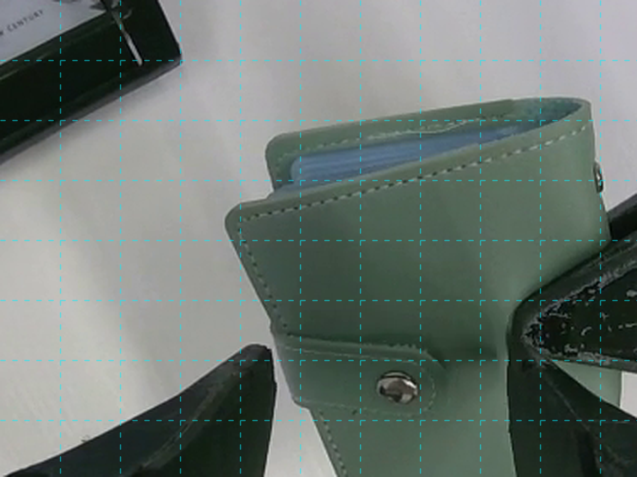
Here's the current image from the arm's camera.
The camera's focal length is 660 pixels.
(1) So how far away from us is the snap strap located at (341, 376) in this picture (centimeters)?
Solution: 15.4cm
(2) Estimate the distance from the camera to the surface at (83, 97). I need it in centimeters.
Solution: 24.4cm
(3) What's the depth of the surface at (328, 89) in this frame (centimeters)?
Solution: 28.8cm
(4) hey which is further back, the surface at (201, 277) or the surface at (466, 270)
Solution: the surface at (201, 277)
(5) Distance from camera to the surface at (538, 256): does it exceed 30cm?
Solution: no
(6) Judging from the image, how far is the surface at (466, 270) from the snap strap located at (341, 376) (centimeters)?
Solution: 4.0cm
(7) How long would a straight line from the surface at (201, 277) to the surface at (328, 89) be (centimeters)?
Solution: 9.6cm
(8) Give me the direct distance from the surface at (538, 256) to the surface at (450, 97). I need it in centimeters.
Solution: 17.5cm
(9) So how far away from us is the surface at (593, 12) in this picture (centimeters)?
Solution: 31.3cm
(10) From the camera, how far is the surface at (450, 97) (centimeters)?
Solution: 29.6cm
